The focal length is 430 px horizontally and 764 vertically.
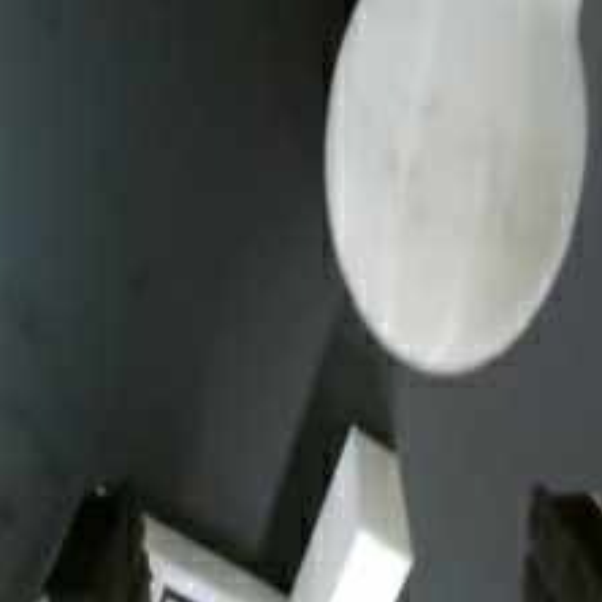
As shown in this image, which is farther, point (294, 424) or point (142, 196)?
point (294, 424)

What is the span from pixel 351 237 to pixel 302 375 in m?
0.069

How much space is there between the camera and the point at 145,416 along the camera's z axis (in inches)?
6.60

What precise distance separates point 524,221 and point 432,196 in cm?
1.8

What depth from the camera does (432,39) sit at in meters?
0.082

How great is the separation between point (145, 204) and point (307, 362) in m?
0.065

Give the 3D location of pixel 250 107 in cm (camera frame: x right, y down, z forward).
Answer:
(-1.6, -3.5, 13.6)

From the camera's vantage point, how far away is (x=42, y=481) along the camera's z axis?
17.6 cm

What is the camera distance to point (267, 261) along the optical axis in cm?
15.0

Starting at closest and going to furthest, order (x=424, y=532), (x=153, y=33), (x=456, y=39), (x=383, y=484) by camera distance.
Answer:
(x=456, y=39) → (x=153, y=33) → (x=383, y=484) → (x=424, y=532)

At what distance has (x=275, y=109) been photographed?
13.7 centimetres

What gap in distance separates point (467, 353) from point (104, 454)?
141mm

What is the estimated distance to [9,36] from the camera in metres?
0.132

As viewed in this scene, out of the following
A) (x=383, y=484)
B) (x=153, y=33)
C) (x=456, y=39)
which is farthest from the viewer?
(x=383, y=484)

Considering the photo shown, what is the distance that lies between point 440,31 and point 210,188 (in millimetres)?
84

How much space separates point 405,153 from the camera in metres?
0.084

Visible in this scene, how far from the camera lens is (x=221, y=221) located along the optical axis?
14.7cm

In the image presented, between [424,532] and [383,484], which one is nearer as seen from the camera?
[383,484]

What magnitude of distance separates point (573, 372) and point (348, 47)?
0.122 m

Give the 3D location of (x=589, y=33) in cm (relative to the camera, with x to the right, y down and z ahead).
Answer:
(8.9, -4.6, 13.0)

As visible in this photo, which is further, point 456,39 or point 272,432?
point 272,432

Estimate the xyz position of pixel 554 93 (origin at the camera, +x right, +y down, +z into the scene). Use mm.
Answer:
(49, -23, 82)

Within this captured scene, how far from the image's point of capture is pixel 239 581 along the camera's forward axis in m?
0.183
